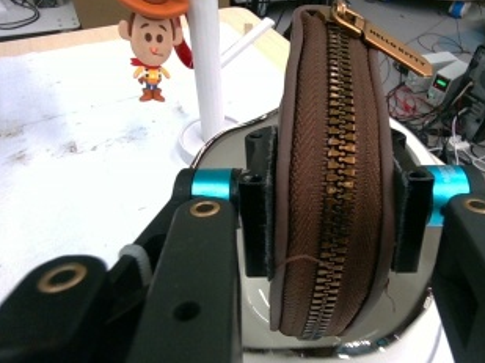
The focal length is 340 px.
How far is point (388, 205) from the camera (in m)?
0.09
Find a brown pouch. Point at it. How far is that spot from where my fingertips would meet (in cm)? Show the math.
Where the fingertips would meet: pixel (321, 194), depth ≈ 11.2 cm
Brown pouch: pixel (333, 181), depth ≈ 8.6 cm
Ahead = object depth - fingertip depth = 8.6 - 11.2 = -2.6 cm
Right of the fingertips ≈ 0.1 cm
Down from the fingertips ≈ -0.5 cm
Total distance = sqrt(ahead^2 + right^2 + down^2) = sqrt((-2.6)^2 + 0.1^2 + (-0.5)^2) = 2.6 cm
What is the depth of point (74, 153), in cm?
28.3
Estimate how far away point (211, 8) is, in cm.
21.3
